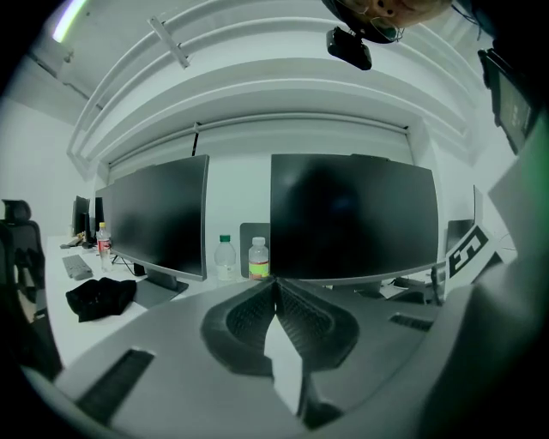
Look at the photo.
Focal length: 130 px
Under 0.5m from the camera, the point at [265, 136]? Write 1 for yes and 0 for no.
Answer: 0
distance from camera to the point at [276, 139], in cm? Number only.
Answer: 77.3
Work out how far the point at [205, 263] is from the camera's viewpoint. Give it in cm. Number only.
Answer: 27.9
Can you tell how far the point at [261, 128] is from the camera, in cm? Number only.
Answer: 78.3
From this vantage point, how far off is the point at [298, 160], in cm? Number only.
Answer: 29.0
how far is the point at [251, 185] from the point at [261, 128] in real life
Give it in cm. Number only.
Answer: 42.0
